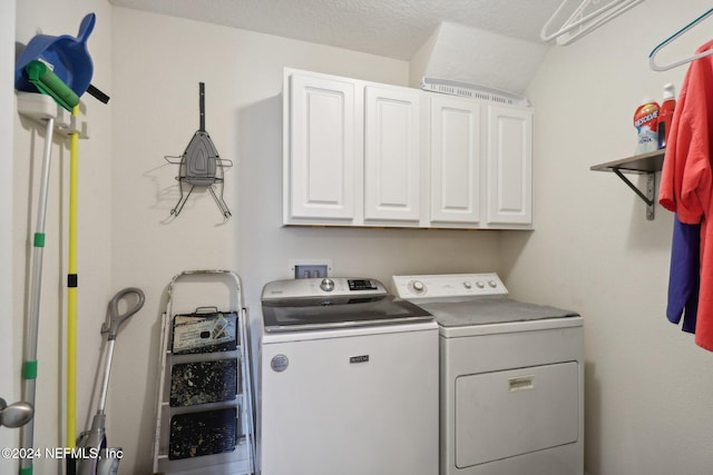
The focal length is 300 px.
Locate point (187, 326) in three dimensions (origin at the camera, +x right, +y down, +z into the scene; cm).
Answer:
(-90, 48, 158)

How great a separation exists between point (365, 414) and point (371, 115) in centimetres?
145

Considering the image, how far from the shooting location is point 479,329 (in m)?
1.32

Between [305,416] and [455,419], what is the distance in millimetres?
643

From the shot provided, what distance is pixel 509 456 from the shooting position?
1.33 m

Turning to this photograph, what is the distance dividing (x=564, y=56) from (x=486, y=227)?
1.09 metres

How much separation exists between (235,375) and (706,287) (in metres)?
1.91

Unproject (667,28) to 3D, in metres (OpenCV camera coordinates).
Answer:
(1.34, -0.90, 1.27)

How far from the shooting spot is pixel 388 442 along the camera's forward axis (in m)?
1.23

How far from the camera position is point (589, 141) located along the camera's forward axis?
1.59m

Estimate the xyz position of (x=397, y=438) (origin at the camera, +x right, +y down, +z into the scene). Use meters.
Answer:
(0.17, 0.84, 1.24)

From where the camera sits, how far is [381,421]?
1225 millimetres

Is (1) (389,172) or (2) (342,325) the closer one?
(2) (342,325)

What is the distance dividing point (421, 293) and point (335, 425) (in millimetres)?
896

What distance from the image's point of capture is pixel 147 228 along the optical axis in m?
1.62

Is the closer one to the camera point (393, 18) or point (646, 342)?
point (646, 342)

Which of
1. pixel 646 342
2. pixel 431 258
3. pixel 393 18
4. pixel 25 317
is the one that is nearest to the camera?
pixel 25 317

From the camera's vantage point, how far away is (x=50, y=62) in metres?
1.01

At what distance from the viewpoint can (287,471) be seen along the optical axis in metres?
1.11

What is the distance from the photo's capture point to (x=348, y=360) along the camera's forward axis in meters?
1.19

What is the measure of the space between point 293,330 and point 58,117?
3.58 ft

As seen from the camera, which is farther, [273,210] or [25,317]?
[273,210]

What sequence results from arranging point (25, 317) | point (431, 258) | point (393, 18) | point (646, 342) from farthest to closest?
1. point (431, 258)
2. point (393, 18)
3. point (646, 342)
4. point (25, 317)
